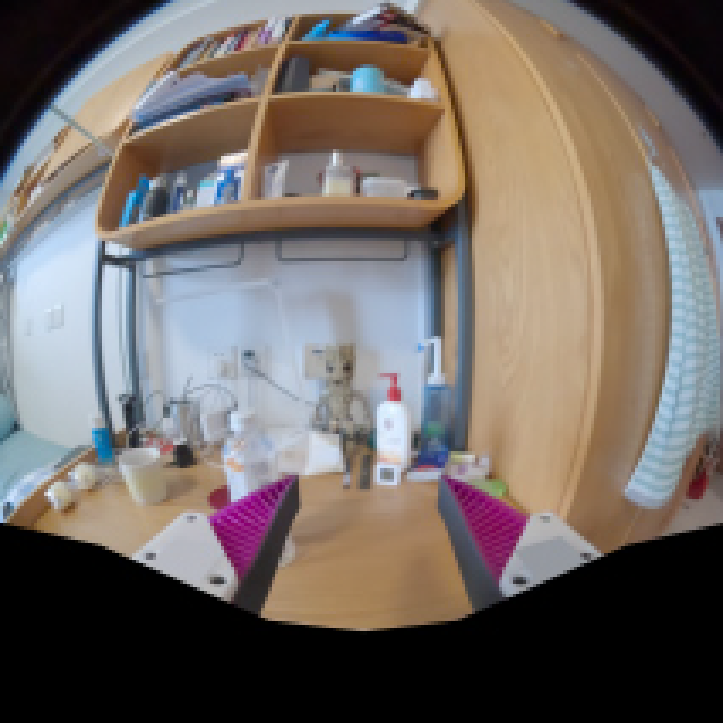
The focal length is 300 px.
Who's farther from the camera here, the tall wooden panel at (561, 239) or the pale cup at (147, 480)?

the pale cup

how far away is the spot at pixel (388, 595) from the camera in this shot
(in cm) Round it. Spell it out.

twenty-nine centimetres

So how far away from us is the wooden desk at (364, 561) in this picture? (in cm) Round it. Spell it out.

thirty-five centimetres

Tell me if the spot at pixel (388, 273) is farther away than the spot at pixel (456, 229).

yep

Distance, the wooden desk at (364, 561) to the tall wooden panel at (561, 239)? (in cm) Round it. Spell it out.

fifty-two centimetres

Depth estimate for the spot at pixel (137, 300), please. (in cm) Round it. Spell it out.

sixty-five centimetres

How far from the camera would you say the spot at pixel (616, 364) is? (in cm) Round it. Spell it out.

twenty-six centimetres

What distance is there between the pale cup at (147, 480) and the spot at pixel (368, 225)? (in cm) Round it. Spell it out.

seventy centimetres

